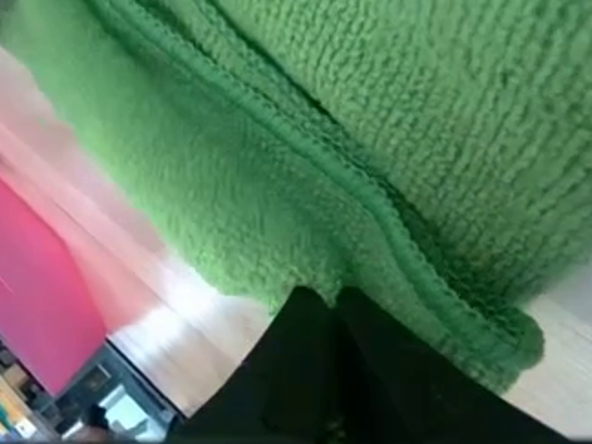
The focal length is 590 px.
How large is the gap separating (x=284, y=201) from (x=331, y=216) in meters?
0.01

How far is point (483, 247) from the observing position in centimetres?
10.1

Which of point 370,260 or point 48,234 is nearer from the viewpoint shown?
point 370,260

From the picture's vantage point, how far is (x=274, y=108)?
113mm

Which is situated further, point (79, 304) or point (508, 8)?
point (79, 304)

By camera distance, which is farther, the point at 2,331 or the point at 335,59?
the point at 2,331

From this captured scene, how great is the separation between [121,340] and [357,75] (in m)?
0.47

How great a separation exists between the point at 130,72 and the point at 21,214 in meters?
0.34

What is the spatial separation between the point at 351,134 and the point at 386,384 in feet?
0.17

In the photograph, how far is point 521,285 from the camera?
103 millimetres

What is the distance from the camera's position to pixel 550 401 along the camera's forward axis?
0.468 feet

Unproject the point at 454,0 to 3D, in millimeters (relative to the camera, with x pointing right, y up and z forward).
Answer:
(21, 30, 81)

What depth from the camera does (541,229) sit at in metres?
0.09

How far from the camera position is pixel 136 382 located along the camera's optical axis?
0.56m

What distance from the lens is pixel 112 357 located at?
56.2 centimetres

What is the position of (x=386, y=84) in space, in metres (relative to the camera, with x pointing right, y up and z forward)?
(0.015, 0.022, 0.096)

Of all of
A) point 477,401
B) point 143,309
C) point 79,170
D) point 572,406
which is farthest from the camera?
point 143,309

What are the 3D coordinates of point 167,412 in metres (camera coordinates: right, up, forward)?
(-0.118, -0.174, 0.542)

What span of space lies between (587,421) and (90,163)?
22.6 cm

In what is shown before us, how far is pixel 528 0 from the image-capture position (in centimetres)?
7.4

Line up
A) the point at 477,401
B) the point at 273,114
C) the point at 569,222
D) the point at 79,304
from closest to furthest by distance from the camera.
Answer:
the point at 477,401, the point at 569,222, the point at 273,114, the point at 79,304

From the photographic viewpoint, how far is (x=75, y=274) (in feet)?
1.46
